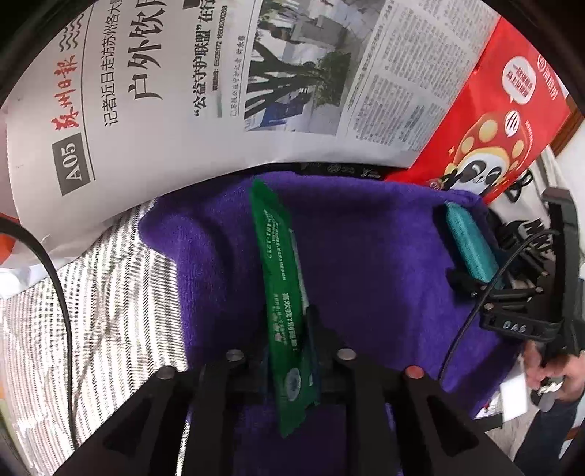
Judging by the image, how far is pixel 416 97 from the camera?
108 millimetres

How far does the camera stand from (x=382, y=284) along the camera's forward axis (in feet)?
0.525

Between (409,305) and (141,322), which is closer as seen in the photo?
(141,322)

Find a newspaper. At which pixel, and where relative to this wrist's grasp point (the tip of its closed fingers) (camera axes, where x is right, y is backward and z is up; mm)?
(219,92), offset (-33, 47, 113)

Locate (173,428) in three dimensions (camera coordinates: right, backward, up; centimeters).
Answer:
(-3.6, -4.7, -5.4)

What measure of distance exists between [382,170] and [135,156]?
0.597 feet

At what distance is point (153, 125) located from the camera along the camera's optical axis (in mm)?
70

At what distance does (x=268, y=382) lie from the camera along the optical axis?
0.068m

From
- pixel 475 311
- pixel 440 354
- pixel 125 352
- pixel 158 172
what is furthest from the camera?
pixel 475 311

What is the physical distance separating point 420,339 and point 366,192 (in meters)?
0.125

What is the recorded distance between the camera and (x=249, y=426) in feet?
0.317

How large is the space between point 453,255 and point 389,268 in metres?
0.099

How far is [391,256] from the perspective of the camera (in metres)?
0.173

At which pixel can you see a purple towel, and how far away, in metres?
(366, 264), 0.163 metres

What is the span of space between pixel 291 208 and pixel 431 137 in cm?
13.9

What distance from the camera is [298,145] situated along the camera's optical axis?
0.128m

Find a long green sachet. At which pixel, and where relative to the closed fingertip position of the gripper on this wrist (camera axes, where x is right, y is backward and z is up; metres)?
(282, 286), offset (-0.003, 0.022, 0.019)

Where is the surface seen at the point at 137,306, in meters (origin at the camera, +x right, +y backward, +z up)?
(-0.099, -0.120, -0.035)

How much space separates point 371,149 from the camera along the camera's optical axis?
0.146 m

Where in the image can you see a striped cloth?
(91, 293)
